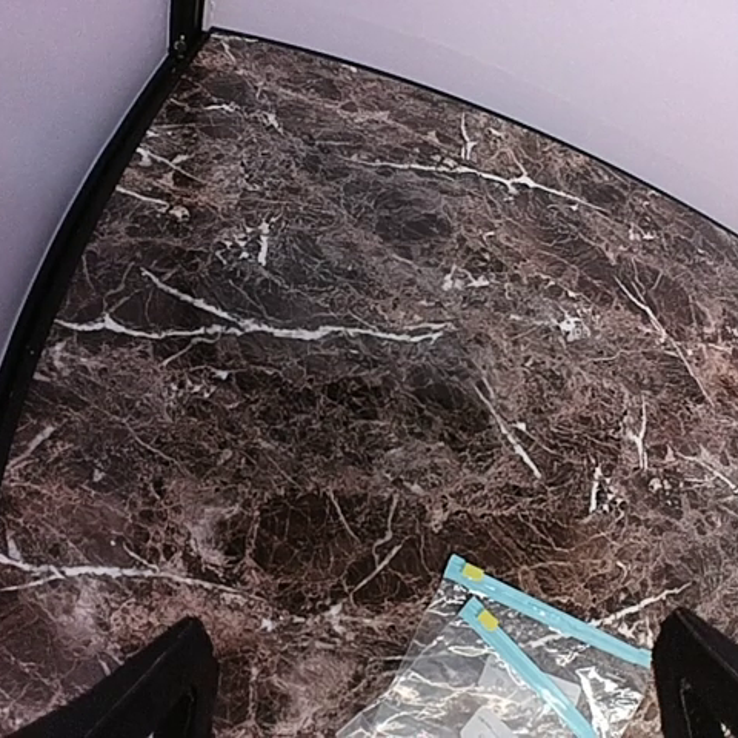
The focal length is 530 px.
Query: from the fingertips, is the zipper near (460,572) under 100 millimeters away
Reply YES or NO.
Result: NO
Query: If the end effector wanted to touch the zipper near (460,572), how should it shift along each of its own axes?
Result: 20 millimeters right, then 172 millimeters down, then 189 millimeters forward
